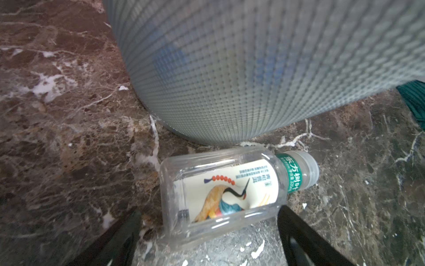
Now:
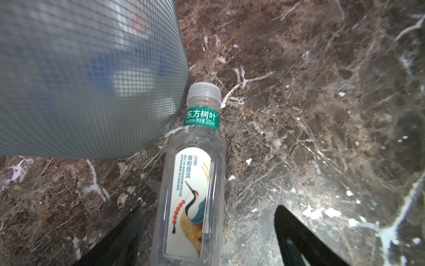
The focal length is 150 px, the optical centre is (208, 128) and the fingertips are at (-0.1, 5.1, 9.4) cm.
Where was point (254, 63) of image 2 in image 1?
[319, 124]
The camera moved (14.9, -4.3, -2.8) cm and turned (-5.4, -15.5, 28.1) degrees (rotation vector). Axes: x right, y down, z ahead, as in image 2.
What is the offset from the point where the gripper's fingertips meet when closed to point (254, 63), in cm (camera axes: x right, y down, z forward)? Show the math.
Match in image 1: (319, 124)
Lens distortion: small
Corrected for the turn = (319, 124) rotated by (5.4, 15.5, -28.1) degrees = (377, 26)
Disparity in x = 377 − 254 = 123 px
Pixels from centre = 377 − 208 = 169 px
Depth = (focal length × move right − pixels from centre × move ahead) / disparity = (150 × 14.9 − 169 × (-2.8)) / 123 = (2235 − (-473.2)) / 123 = 2708.2 / 123 = 22.0 cm
Right of the camera ≈ 6.9 cm
Down from the camera ≈ -8.8 cm
From the fingertips = (right, down, depth) − fingertips = (6.9, -8.8, 22.0) − (-0.1, 5.1, 9.4) = (7.0, -13.9, 12.6) cm
If I closed now, would that point be between the fingertips? no
